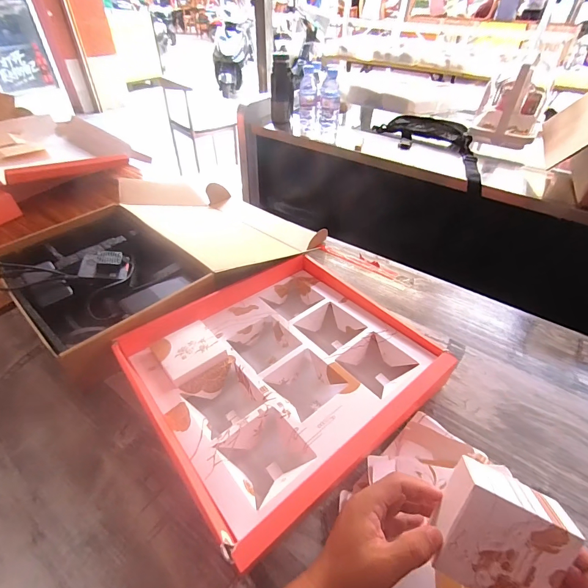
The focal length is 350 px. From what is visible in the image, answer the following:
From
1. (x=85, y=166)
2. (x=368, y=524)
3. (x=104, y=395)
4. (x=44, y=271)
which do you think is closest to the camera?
(x=368, y=524)

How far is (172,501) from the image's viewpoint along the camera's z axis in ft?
1.369

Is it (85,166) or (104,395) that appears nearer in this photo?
(104,395)

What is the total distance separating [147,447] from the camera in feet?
1.519

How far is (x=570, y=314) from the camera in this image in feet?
3.635

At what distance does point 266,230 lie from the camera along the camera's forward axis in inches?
34.89

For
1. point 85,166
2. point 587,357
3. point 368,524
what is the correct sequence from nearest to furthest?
point 368,524
point 587,357
point 85,166

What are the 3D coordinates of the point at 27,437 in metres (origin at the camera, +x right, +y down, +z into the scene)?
(-0.363, 0.196, 0.473)

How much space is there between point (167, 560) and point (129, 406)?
0.212 m

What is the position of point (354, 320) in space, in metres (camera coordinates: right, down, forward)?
(0.103, 0.045, 0.592)

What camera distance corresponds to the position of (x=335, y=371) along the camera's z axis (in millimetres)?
499

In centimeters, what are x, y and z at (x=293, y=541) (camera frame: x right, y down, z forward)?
(-0.1, 27.3, 38.3)

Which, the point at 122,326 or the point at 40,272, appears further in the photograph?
the point at 40,272

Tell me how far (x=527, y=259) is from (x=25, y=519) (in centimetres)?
135.8

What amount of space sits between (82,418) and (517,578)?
20.84 inches

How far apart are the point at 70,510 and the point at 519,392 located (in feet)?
2.045

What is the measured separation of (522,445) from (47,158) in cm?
143.0

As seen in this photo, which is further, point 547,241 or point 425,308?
point 547,241

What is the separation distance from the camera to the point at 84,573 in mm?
365

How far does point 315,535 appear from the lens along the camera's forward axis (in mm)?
389

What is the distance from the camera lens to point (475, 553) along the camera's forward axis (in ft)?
0.943

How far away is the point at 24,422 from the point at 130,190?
0.557m

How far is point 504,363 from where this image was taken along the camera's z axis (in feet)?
1.863
